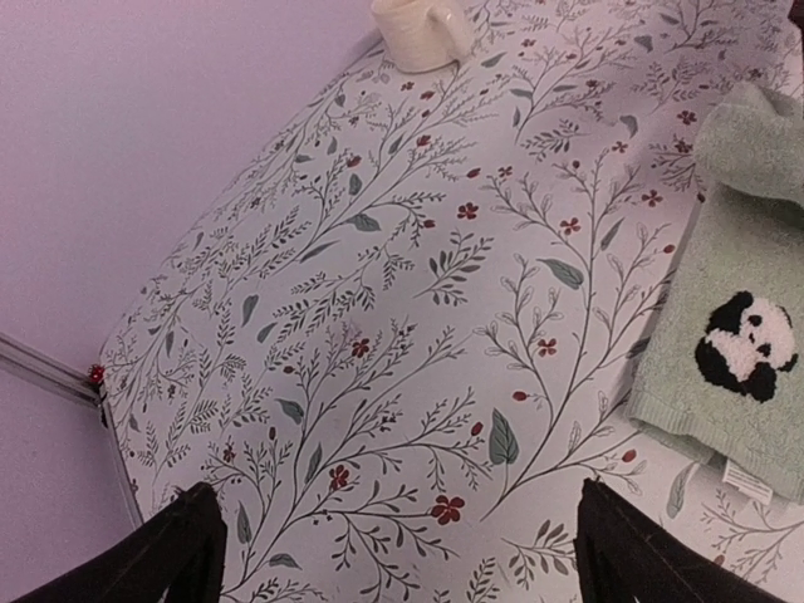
What's the distance to the green towel @ <719, 386> from the camera position? No need to be exact. -> 0.18 meters
Do I correct left or right to get aligned with the green towel @ <719, 386>? -> right
